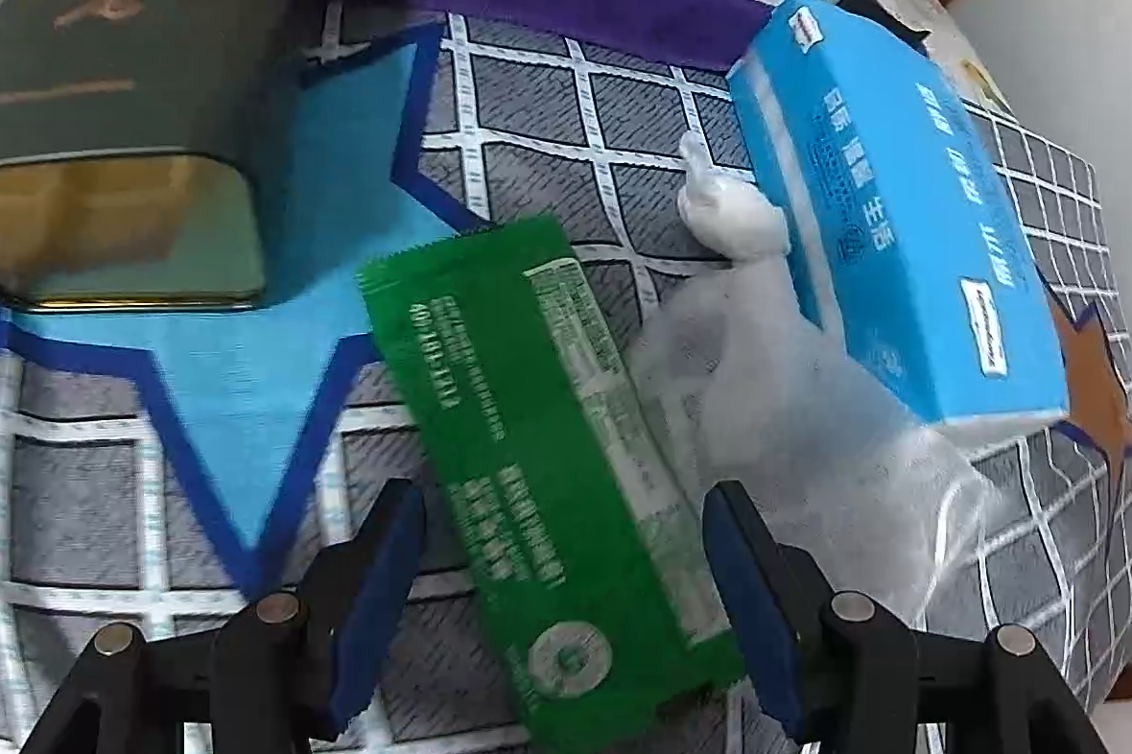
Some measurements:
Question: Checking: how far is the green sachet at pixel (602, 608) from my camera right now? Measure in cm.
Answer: Looks like 11.7cm.

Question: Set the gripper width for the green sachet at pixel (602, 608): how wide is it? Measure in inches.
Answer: That'd be about 1.9in.

